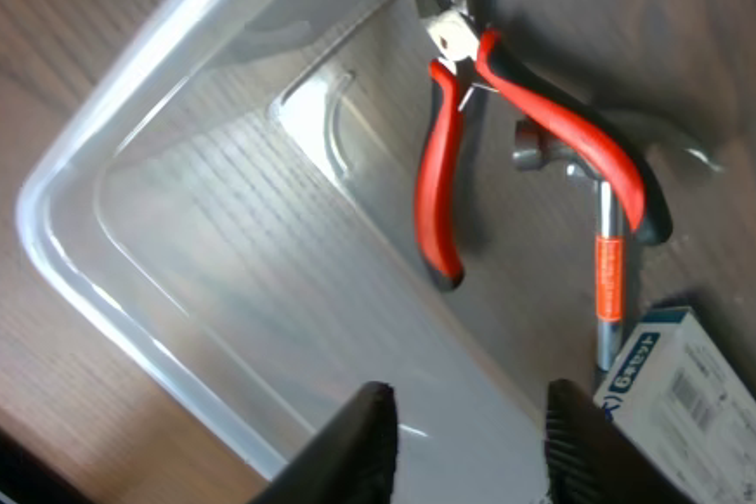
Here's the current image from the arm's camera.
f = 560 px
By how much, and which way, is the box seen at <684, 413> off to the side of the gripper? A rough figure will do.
right by 8 centimetres
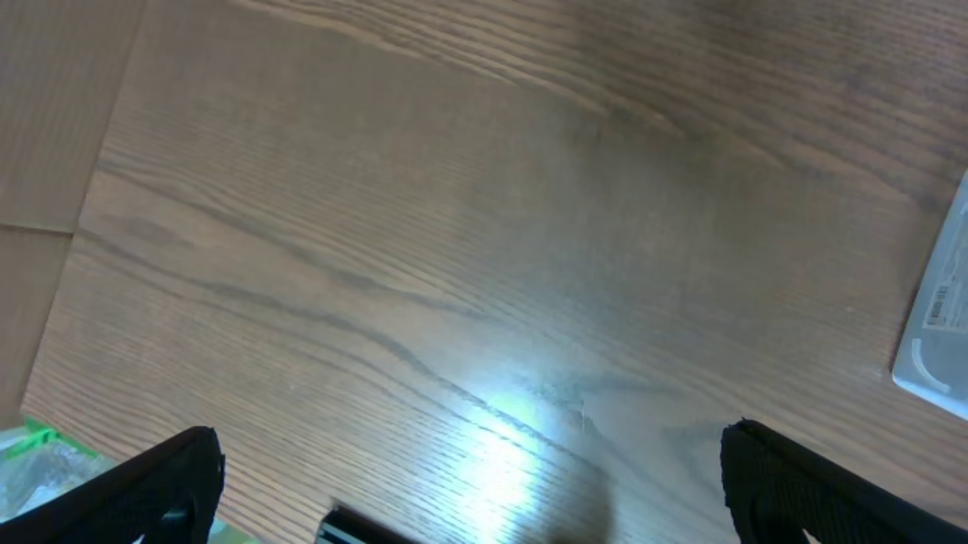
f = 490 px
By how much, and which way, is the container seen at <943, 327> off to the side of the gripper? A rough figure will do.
right by 31 centimetres
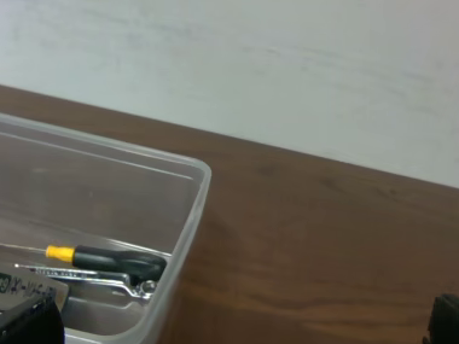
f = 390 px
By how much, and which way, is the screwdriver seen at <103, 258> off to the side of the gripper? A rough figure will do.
left by 11 centimetres
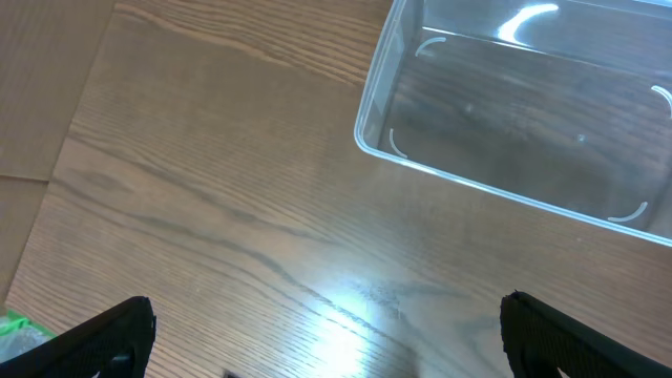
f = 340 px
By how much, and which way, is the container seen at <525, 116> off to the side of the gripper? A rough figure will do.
right by 21 centimetres
